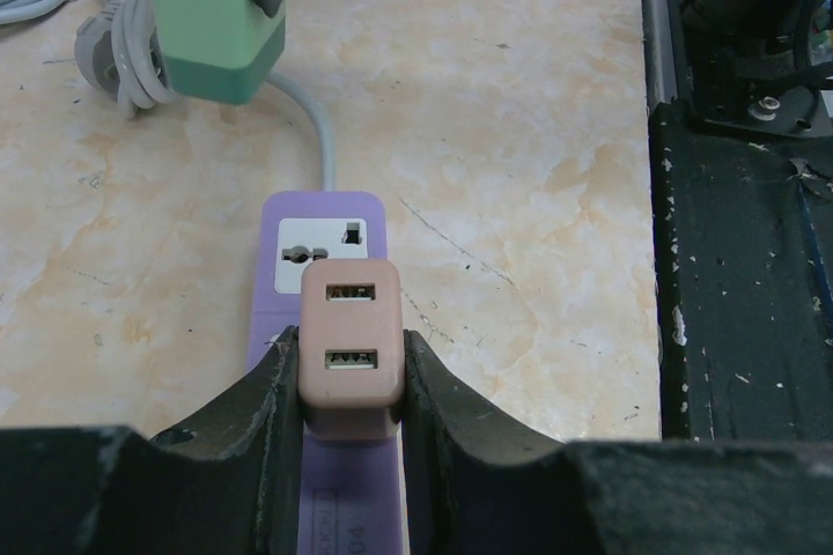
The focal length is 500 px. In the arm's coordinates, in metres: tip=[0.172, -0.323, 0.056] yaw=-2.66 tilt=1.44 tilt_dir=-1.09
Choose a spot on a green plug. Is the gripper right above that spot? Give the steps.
Green plug: at (221, 35)
Going straight down, the gripper lands at: (354, 342)
Gap right in the picture ≈ -0.035 m
Gap up in the picture ≈ 0.063 m
Picture right, in the arm's axes = (cos(yaw), sin(yaw)) = (cos(-2.66), sin(-2.66)) = (-0.886, -0.463)
Picture up, in the arm's axes = (-sin(yaw), cos(yaw)) = (0.463, -0.886)
Move = gap right × picture right + gap up × picture up = -0.035 × (-0.886, -0.463) + 0.063 × (0.463, -0.886) = (0.060, -0.040) m
Target = tip + move = (0.172, -0.323) + (0.060, -0.040) = (0.232, -0.363) m
Distance to move = √(0.060² + (-0.040)²) = 0.072 m
Lined up (within 0.02 m)? 0.072 ≥ 0.02, so no
